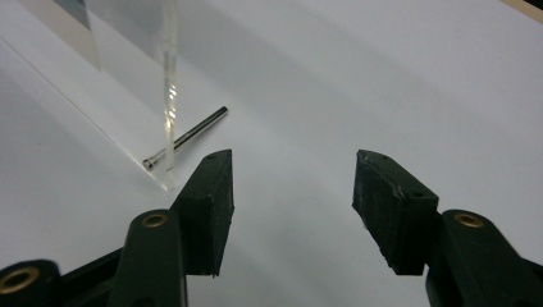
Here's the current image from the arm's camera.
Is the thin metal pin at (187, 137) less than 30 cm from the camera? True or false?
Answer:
true
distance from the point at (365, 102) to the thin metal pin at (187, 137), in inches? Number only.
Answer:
5.6
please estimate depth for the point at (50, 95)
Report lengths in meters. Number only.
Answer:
0.191
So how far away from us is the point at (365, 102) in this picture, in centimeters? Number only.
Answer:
22.8
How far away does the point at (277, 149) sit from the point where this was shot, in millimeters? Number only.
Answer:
197
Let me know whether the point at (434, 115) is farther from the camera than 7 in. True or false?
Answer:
true
